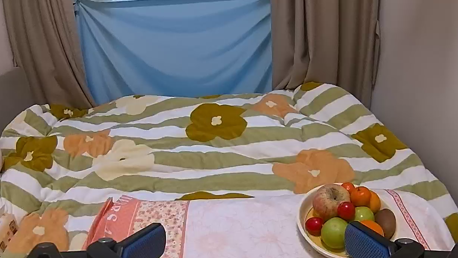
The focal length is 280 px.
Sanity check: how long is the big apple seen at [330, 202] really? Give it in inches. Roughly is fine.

3 in

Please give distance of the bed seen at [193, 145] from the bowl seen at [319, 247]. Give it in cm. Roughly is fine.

75 cm

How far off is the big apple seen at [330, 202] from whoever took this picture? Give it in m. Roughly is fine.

0.48 m

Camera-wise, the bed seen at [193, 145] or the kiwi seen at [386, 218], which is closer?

the kiwi

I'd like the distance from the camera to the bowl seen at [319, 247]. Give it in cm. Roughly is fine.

43 cm

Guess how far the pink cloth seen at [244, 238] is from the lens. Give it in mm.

493 mm

